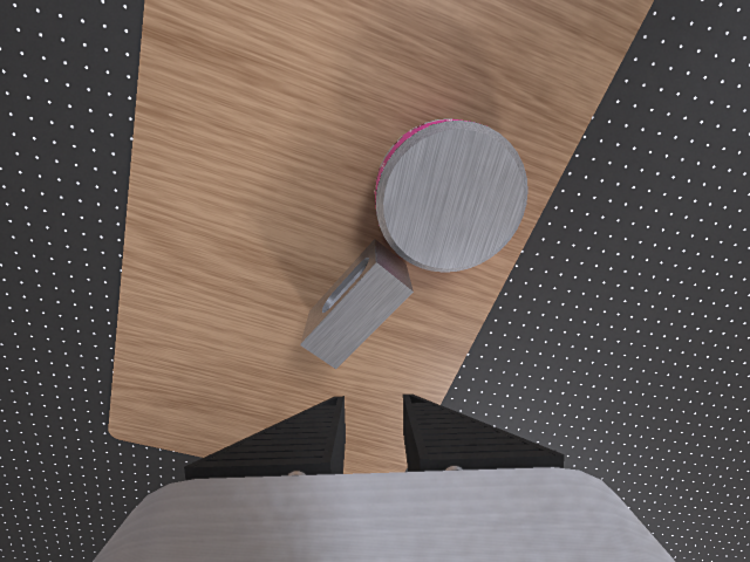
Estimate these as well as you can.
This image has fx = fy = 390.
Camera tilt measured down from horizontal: 65 degrees
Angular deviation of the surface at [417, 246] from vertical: 90 degrees
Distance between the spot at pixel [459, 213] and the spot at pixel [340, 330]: 4 inches
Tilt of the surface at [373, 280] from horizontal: 0 degrees
